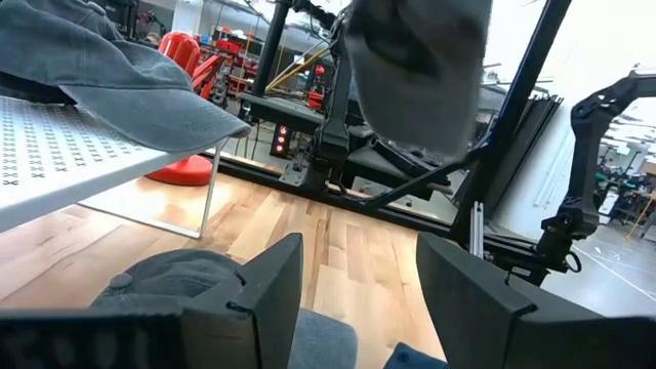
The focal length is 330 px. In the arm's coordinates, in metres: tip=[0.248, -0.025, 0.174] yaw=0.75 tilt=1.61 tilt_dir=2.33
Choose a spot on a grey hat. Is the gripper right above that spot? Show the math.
Grey hat: at (67, 54)
Spot straight below the gripper: below the image
Gap right in the image ≈ -0.253 m
Gap up in the image ≈ 0.210 m
Image right, in the arm's axes = (cos(yaw), sin(yaw)) = (cos(0.75), sin(0.75)) = (0.732, 0.682)
Image up, in the arm's axes = (-sin(yaw), cos(yaw)) = (-0.682, 0.732)
Move = gap right · image right + gap up · image up = -0.253 · (0.732, 0.682) + 0.210 · (-0.682, 0.732) = (-0.328, -0.019) m
Goal = tip + move = (0.248, -0.025) + (-0.328, -0.019) = (-0.080, -0.044) m
Length of the move = √((-0.328)² + (-0.019)²) = 0.329 m
Lined up (within 0.02 m)? 0.329 ≥ 0.02, so no
